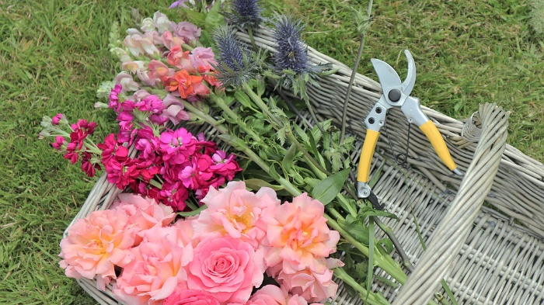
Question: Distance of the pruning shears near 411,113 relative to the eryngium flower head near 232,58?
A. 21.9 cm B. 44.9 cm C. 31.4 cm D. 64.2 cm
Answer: A

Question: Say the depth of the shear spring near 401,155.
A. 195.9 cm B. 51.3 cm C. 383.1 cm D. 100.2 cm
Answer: D

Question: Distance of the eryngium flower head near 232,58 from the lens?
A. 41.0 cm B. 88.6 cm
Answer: B

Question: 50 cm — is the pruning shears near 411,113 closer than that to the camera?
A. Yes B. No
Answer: B

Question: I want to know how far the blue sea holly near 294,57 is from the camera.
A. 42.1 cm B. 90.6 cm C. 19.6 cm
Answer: B

